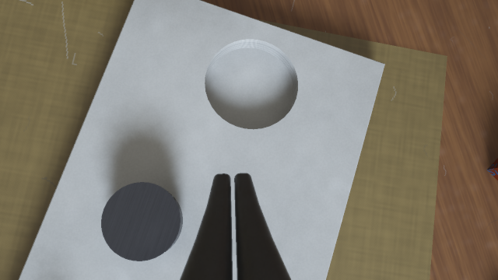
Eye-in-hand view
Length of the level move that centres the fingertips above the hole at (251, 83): 5.7 cm
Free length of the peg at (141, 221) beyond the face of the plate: 1.9 cm
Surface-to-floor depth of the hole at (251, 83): 1.0 cm
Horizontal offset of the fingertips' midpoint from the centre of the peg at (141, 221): 3.3 cm
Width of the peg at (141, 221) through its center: 3.0 cm
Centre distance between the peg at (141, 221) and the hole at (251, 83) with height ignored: 7.7 cm
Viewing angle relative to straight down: 12°
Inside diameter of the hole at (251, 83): 4.3 cm
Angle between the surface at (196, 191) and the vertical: 90°
